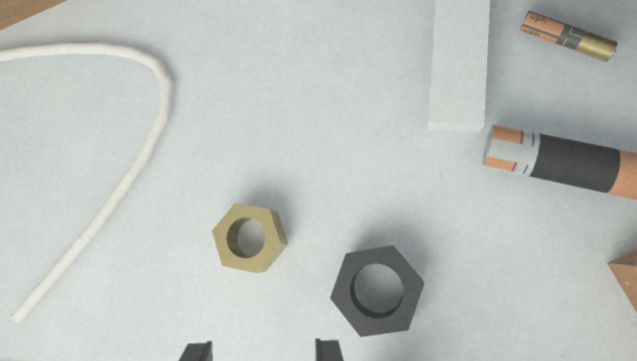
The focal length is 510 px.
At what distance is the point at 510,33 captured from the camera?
0.861 ft

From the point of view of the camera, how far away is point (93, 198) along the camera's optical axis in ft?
0.957

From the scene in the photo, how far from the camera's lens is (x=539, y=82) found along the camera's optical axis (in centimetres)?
25.7

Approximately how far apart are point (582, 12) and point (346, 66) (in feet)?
0.400

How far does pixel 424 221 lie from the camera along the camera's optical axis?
259 mm

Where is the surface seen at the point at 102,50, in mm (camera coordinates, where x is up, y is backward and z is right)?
(76, -295, -127)

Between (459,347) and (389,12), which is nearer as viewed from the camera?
(459,347)

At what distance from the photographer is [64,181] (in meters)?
0.296

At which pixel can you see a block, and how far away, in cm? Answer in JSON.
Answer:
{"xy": [460, 55], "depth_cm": 24.9}

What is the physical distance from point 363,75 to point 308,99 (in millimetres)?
32

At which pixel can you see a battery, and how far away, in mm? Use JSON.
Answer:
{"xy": [570, 162], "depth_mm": 231}

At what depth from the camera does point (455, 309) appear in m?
0.252

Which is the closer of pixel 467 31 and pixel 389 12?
pixel 467 31

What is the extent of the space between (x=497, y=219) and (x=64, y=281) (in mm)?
237

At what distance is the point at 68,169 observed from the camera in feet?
0.974

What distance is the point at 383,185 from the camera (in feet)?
0.868

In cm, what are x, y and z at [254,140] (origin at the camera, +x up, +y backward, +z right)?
(2.2, -27.9, -3.5)

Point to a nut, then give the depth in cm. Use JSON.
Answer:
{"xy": [365, 316], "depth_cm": 23.9}

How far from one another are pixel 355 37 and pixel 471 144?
0.085 m
